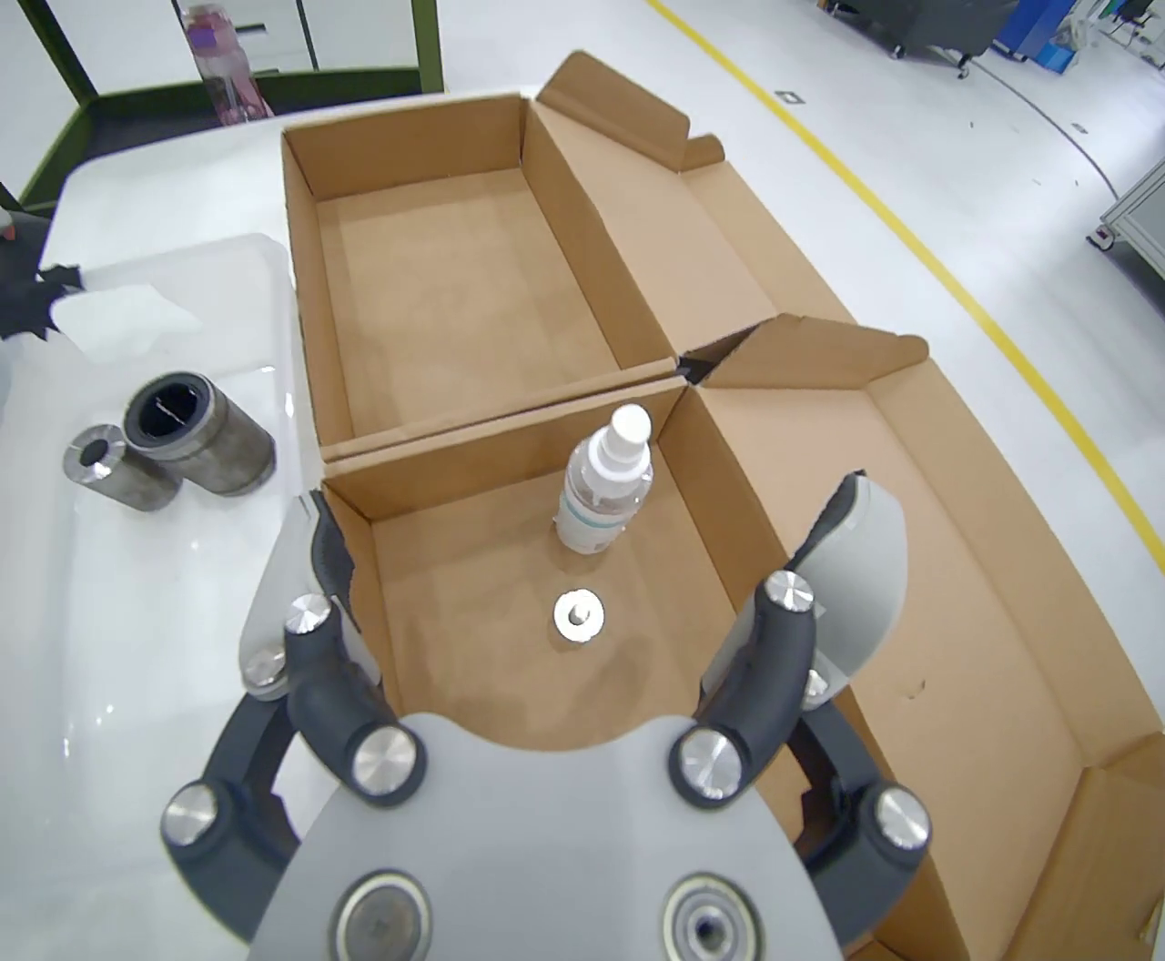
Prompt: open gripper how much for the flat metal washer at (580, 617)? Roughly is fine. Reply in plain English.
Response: The flat metal washer at (580, 617) is roughly 3 cm across.

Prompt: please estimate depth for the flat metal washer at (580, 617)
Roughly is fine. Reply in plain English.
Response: In camera coordinates, the flat metal washer at (580, 617) has a depth of 26 cm.

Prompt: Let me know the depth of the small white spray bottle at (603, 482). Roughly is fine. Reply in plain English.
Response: Along the camera's viewing axis, the small white spray bottle at (603, 482) is 18 cm out.

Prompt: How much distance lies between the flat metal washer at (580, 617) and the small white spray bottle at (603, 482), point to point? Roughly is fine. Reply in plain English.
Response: Measured point to point, the flat metal washer at (580, 617) and the small white spray bottle at (603, 482) are 12 cm apart.

